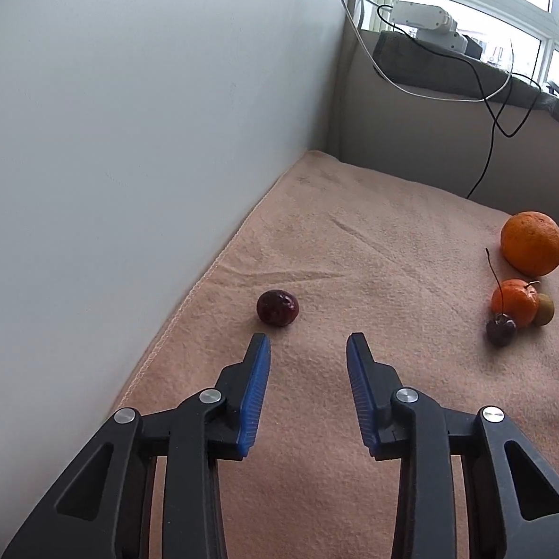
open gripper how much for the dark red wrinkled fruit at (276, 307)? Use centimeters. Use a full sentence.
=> The true width of the dark red wrinkled fruit at (276, 307) is 2.4 centimeters.
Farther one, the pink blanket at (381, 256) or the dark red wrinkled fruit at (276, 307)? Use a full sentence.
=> Of the pink blanket at (381, 256) and the dark red wrinkled fruit at (276, 307), the one sitting further away is the pink blanket.
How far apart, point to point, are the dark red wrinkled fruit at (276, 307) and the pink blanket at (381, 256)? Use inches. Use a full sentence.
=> The vector from the dark red wrinkled fruit at (276, 307) to the pink blanket at (381, 256) has a length of 4.1 inches.
